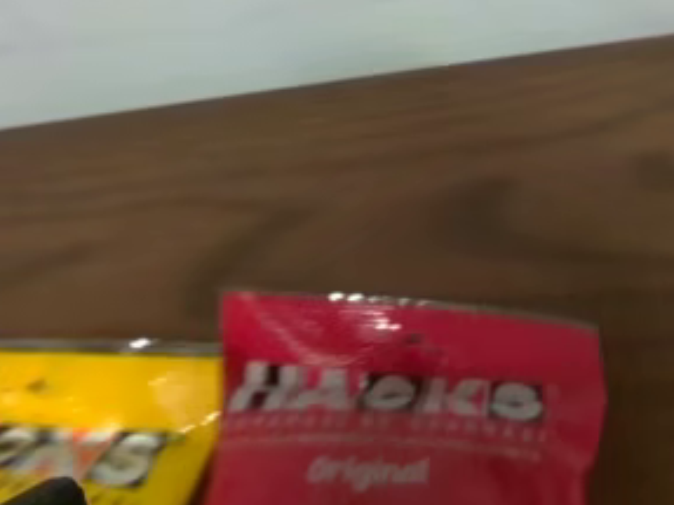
> Would the spot at (x=548, y=92) be more than 28 inches from the camera in this shot?
No.
> Need depth of the spot at (x=656, y=189) from the camera. A rough figure will do. Don't use digits.
Eleven inches.
> At what distance from the camera does the spot at (x=186, y=266) appear? A rough figure will do. Don't use digits.
Eleven inches.
> What's the depth to the spot at (x=294, y=160)? A rough figure will do. Don't use digits.
Twelve inches.
> Out of the spot at (x=294, y=372) and the spot at (x=160, y=240), which one is the farther away?
The spot at (x=160, y=240).
